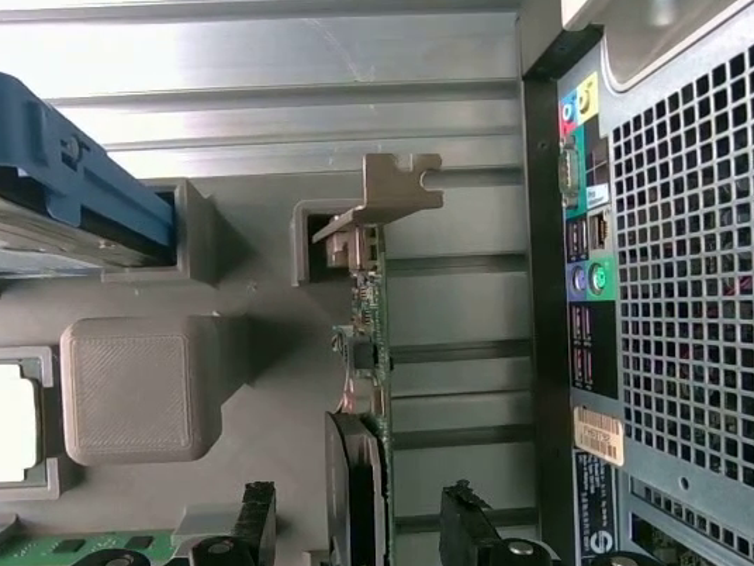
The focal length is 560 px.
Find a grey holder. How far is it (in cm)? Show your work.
Position in the image: (147, 382)
Endpoints: (153, 319), (155, 461)
Apparent size = sqrt((155 - 153)^2 + (461 - 319)^2) = 142 px
Actual size: about 2.8 cm
Distance = focal length * actual size / apparent size = 560 * 2.8 / 142 = 11.0 cm
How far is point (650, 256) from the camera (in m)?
0.176
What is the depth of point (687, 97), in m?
0.156
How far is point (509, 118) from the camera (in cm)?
25.0
